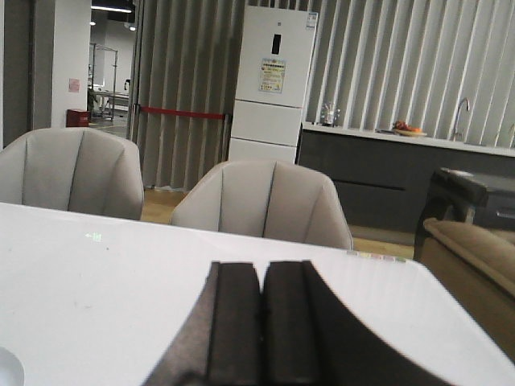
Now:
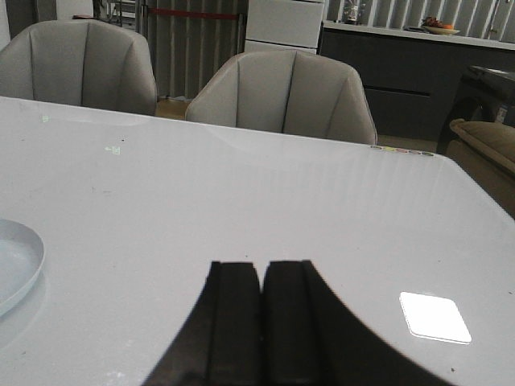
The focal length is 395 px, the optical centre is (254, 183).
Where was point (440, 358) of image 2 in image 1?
out of view
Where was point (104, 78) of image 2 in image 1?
[94, 181]
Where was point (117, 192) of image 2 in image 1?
[99, 308]
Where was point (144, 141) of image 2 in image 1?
[128, 249]
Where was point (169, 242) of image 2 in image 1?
[147, 365]
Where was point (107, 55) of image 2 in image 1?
[99, 160]
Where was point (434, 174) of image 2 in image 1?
[407, 283]
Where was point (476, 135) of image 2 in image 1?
[448, 235]
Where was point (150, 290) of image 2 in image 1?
out of view
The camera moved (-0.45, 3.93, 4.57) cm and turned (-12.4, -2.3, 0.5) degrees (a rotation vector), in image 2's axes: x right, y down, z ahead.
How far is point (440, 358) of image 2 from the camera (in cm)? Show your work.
Same point in image 1: out of view, so can't triangulate
Estimated depth ≈ 34.3 cm
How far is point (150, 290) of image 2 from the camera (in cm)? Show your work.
Same point in image 1: out of view, so can't triangulate
Estimated depth ≈ 38.2 cm
